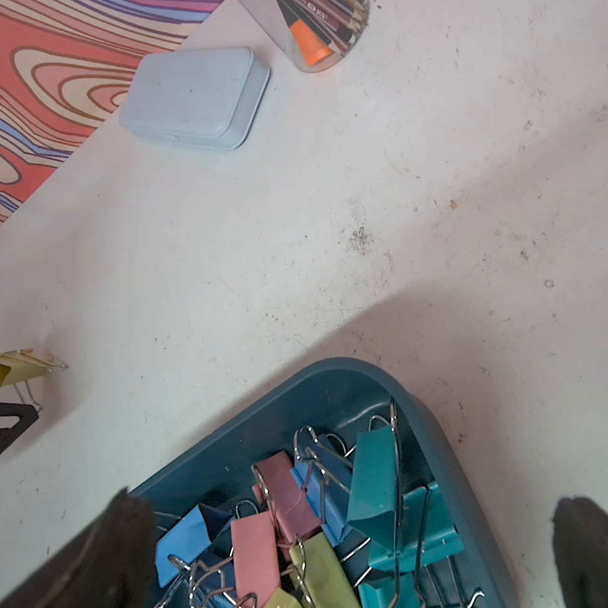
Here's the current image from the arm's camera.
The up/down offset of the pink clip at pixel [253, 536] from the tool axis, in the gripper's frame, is 6 in down.
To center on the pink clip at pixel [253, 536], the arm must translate left.
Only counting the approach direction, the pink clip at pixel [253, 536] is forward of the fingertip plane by 4 in.
